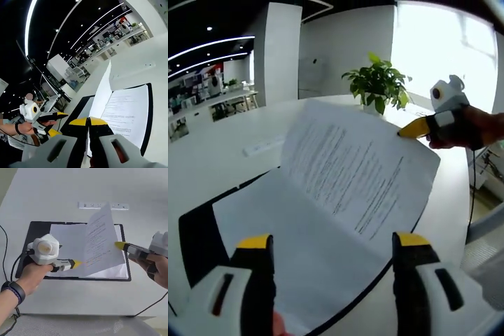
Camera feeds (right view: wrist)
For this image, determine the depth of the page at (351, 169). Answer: It's about 23.8 cm away.
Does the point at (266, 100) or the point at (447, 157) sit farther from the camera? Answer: Looks like the point at (266, 100).
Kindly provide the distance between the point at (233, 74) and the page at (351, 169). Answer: It's about 759.9 cm.
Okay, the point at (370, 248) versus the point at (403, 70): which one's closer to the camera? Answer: That's the point at (370, 248).
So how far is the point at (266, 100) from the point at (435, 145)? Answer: Just about 286.3 cm.
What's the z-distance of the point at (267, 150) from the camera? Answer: It's about 41.6 cm away.
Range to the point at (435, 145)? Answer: Somewhere near 20.8 cm.
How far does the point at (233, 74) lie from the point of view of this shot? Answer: It's about 446.7 cm away.
